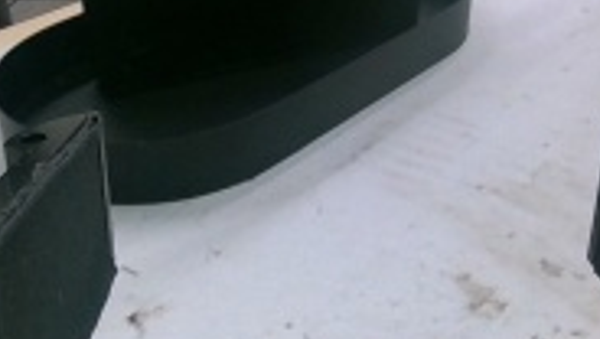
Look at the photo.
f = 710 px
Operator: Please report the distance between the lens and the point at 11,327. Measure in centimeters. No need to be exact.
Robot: around 8 cm
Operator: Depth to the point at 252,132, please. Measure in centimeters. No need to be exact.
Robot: around 29 cm
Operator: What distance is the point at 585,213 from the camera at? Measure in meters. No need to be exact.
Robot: around 0.28 m
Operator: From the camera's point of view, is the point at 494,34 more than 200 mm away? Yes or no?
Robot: yes
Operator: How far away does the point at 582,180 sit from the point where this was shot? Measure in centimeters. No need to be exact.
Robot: around 30 cm
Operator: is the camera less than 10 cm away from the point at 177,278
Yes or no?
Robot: no
